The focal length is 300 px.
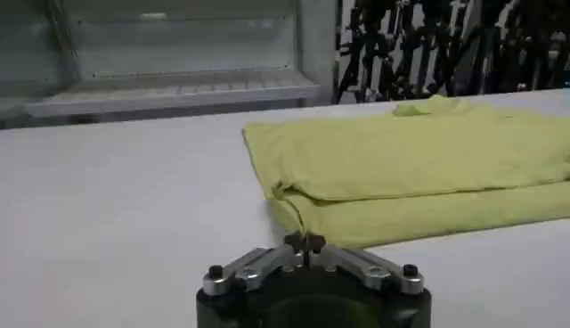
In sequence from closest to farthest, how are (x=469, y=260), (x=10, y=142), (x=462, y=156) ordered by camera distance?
(x=469, y=260), (x=462, y=156), (x=10, y=142)

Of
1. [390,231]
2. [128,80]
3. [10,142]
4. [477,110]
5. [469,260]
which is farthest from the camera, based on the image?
[128,80]

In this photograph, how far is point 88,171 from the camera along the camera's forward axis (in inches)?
14.01

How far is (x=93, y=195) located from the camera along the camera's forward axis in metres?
0.307

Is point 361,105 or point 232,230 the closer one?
point 232,230

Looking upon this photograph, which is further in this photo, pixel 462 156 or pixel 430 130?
pixel 430 130

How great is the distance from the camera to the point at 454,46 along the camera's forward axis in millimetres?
1348

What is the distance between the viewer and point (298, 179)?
31.8 cm

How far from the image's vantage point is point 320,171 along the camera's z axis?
338mm

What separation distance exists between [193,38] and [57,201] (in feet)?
3.509

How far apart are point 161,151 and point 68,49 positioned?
1.068 metres

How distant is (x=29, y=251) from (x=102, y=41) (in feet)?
3.875

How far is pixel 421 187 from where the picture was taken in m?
0.304

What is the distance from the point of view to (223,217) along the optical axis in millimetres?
270

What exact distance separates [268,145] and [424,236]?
0.223 metres

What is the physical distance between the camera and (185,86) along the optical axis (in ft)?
3.398

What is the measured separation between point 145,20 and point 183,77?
26.2 centimetres

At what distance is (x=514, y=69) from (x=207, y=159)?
140.2 cm

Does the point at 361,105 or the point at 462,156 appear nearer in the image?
the point at 462,156

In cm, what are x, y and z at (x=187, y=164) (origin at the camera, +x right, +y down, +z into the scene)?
(-12.3, -0.4, 36.8)

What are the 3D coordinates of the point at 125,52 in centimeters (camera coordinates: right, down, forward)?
(-64.5, -46.3, 117.0)

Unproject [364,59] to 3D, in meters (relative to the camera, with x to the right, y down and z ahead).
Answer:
(0.300, -0.413, 1.118)

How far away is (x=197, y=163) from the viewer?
0.370 meters
